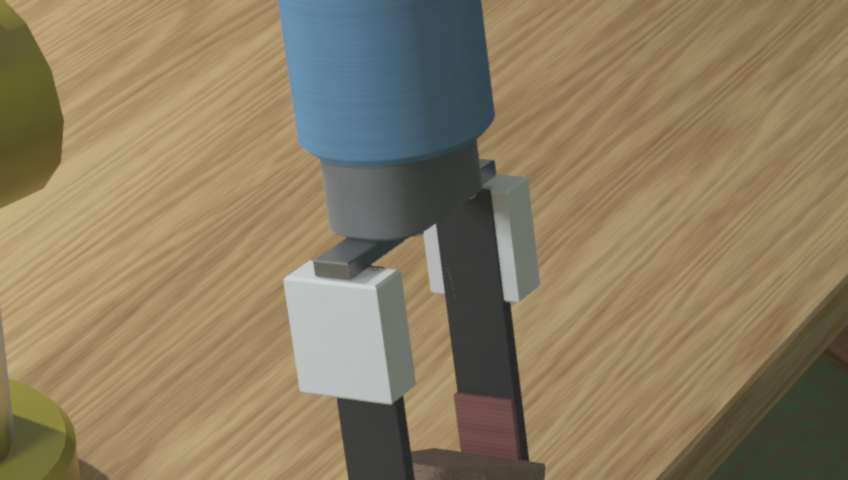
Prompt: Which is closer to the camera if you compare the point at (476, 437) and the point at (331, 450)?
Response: The point at (476, 437) is nearer the lens.

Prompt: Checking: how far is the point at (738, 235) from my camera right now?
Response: Looks like 1.47 metres.

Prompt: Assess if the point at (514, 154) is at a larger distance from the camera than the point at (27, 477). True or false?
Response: True

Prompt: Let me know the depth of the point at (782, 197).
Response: That's 1.51 metres.

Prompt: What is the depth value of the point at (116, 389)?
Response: 1.36 metres from the camera.

